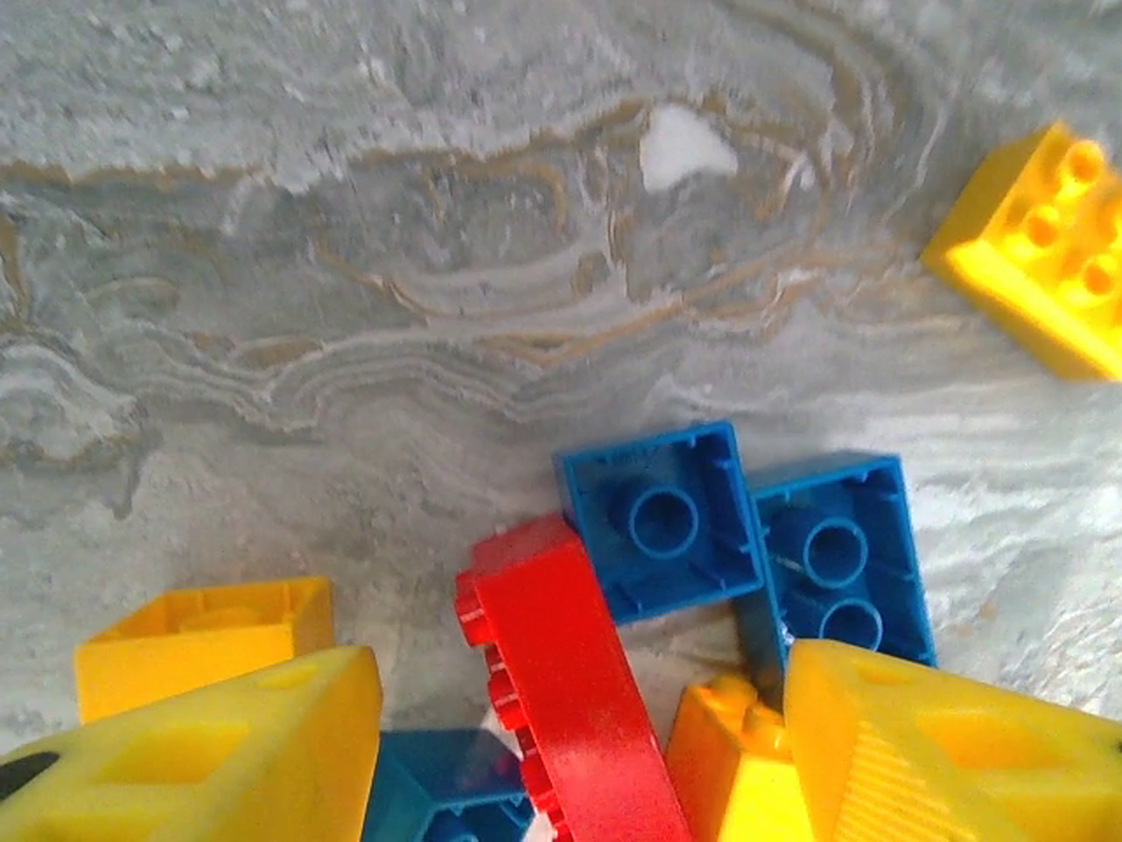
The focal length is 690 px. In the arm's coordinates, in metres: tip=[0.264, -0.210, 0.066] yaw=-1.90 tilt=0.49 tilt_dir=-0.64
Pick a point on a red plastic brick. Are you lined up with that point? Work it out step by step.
Red plastic brick: at (568, 685)
Where the gripper would land: (559, 640)
Gap right in the image ≈ 0.001 m
Gap up in the image ≈ -0.007 m
Image right, in the arm's axes = (cos(yaw), sin(yaw)) = (cos(-1.90), sin(-1.90)) = (-0.323, -0.946)
Image up, in the arm's axes = (-sin(yaw), cos(yaw)) = (0.946, -0.323)
Move = gap right * image right + gap up * image up = 0.001 * (-0.323, -0.946) + (-0.007) * (0.946, -0.323) = (-0.007, 0.001) m
Target = tip + move = (0.264, -0.210) + (-0.007, 0.001) = (0.257, -0.209) m
Distance to move = sqrt((-0.007)^2 + 0.001^2) = 0.007 m
Lined up (within 0.02 m)? 0.007 < 0.02, so yes
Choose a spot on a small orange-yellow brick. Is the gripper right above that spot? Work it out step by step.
Small orange-yellow brick: at (724, 755)
Where the gripper would land: (559, 640)
Gap right in the image ≈ 0.032 m
Gap up in the image ≈ -0.026 m
Image right, in the arm's axes = (cos(yaw), sin(yaw)) = (cos(-1.90), sin(-1.90)) = (-0.323, -0.946)
Image up, in the arm's axes = (-sin(yaw), cos(yaw)) = (0.946, -0.323)
Move = gap right * image right + gap up * image up = 0.032 * (-0.323, -0.946) + (-0.026) * (0.946, -0.323) = (-0.035, -0.022) m
Target = tip + move = (0.264, -0.210) + (-0.035, -0.022) = (0.229, -0.232) m
Distance to move = sqrt((-0.035)^2 + (-0.022)^2) = 0.041 m
Lined up (within 0.02 m)? 0.041 >= 0.02, so no
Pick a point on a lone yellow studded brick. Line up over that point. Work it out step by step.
Lone yellow studded brick: at (1042, 244)
Where the gripper would land: (559, 640)
Gap right in the image ≈ 0.099 m
Gap up in the image ≈ 0.072 m
Image right, in the arm's axes = (cos(yaw), sin(yaw)) = (cos(-1.90), sin(-1.90)) = (-0.323, -0.946)
Image up, in the arm's axes = (-sin(yaw), cos(yaw)) = (0.946, -0.323)
Move = gap right * image right + gap up * image up = 0.099 * (-0.323, -0.946) + 0.072 * (0.946, -0.323) = (0.036, -0.117) m
Target = tip + move = (0.264, -0.210) + (0.036, -0.117) = (0.300, -0.327) m
Distance to move = sqrt(0.036^2 + (-0.117)^2) = 0.122 m
Already lined up (within 0.02 m)? 0.122 >= 0.02, so no
